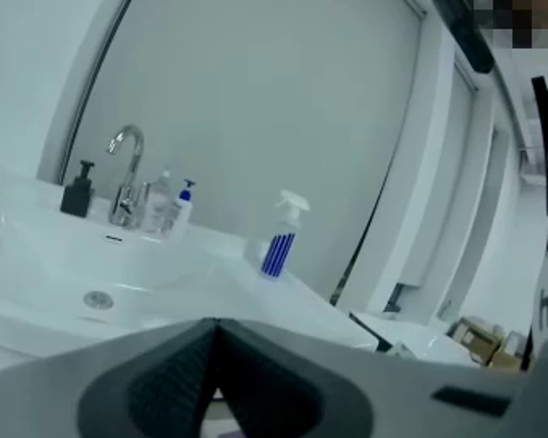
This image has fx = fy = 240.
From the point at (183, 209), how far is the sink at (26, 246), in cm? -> About 40.5 cm.
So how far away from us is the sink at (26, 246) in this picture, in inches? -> 15.1 in from the camera.
